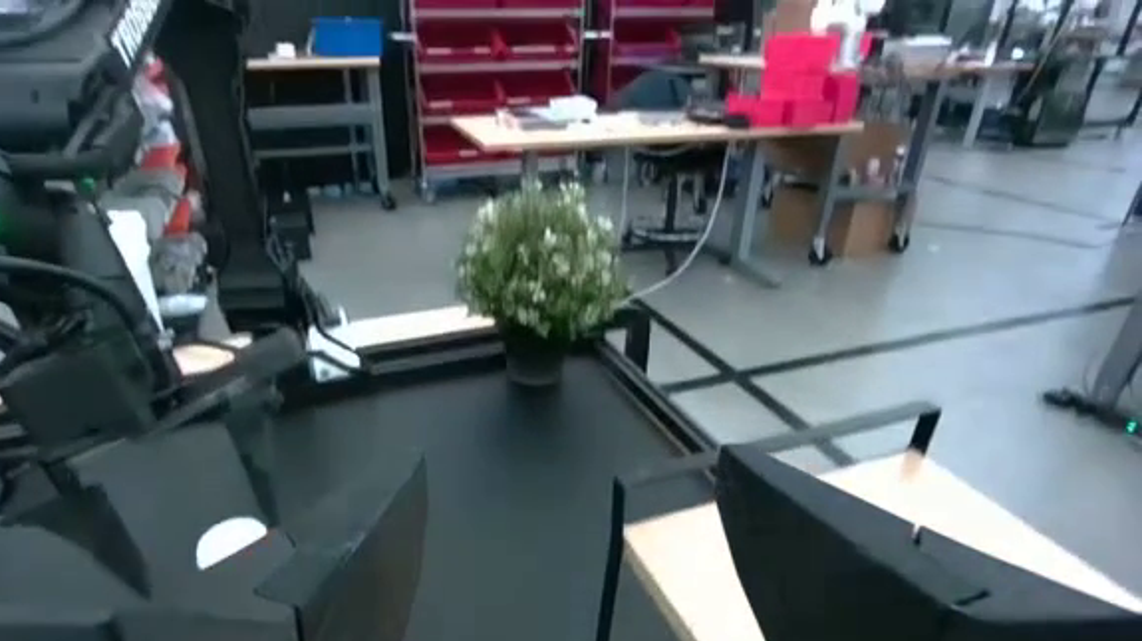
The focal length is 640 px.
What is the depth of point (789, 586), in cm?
8.2
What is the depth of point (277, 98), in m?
4.235
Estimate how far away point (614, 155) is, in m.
3.781
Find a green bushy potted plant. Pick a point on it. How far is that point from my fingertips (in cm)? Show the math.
Where the fingertips would meet: at (571, 470), depth ≈ 10.9 cm
Green bushy potted plant: at (539, 260), depth ≈ 61.1 cm
Forward = object depth - fingertip depth = 61.1 - 10.9 = 50.2 cm
Right of the fingertips ≈ 1.8 cm
Down from the fingertips ≈ -11.3 cm
Straight-line distance = √(forward² + right² + down²) = √(50.2² + 1.8² + (-11.3)²) = 51.5 cm
